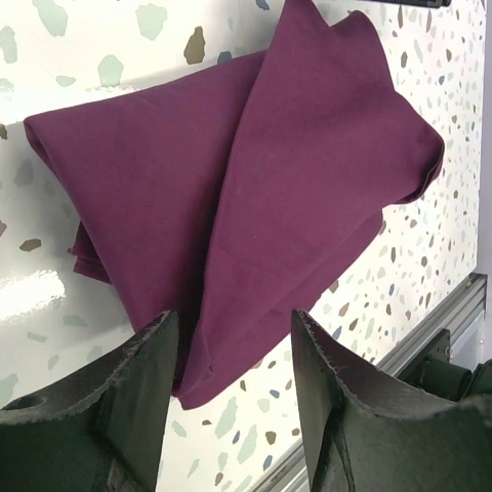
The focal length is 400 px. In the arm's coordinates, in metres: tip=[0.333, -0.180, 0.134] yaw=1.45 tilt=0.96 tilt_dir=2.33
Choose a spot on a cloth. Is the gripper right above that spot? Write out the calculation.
Cloth: at (232, 185)
Where the gripper would land: (137, 279)
Offset right in the image ≈ 0.056 m
Offset up in the image ≈ 0.048 m
Image right, in the arm's axes = (cos(yaw), sin(yaw)) = (cos(1.45), sin(1.45)) = (0.121, 0.993)
Image up, in the arm's axes = (-sin(yaw), cos(yaw)) = (-0.993, 0.121)
Move = offset right × image right + offset up × image up = 0.056 × (0.121, 0.993) + 0.048 × (-0.993, 0.121) = (-0.041, 0.061) m
Target = tip + move = (0.333, -0.180) + (-0.041, 0.061) = (0.292, -0.119) m
Distance to move = √((-0.041)² + 0.061²) = 0.073 m
Lined up (within 0.02 m)? 0.073 ≥ 0.02, so no
